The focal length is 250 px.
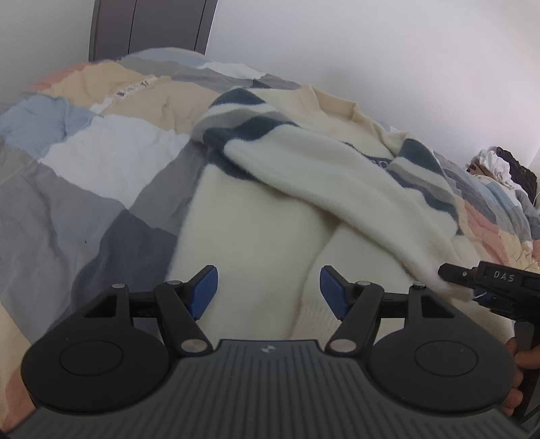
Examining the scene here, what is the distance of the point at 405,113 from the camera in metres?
1.12

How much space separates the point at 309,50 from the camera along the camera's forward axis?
1.02 meters

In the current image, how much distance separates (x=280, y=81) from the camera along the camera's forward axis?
2.220ft

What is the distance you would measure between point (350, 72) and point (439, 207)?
981 mm

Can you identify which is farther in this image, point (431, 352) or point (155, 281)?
point (155, 281)

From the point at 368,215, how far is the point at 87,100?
45.7 centimetres

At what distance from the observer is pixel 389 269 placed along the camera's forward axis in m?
0.24

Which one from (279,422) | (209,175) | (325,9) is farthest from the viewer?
(325,9)

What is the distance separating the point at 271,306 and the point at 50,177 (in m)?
0.26

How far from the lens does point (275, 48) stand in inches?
40.70

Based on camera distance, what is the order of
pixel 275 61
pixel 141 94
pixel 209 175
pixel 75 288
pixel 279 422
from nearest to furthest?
pixel 279 422, pixel 75 288, pixel 209 175, pixel 141 94, pixel 275 61

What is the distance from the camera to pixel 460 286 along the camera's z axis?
0.23 meters

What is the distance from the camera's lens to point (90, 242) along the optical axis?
0.578 ft

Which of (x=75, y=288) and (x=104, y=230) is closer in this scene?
(x=75, y=288)

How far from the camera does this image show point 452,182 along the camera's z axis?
0.53 metres

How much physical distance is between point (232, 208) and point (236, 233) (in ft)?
0.09

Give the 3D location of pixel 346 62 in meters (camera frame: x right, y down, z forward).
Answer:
(0.369, -0.740, 1.024)

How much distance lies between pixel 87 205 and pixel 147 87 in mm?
338

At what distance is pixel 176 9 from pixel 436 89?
1.40 m

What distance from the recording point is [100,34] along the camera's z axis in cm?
100.2

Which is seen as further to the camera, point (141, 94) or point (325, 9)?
point (325, 9)

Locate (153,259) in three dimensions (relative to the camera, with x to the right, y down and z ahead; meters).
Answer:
(-0.090, 0.032, 0.185)

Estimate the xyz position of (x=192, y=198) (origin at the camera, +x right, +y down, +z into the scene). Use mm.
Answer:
(-74, -19, 242)
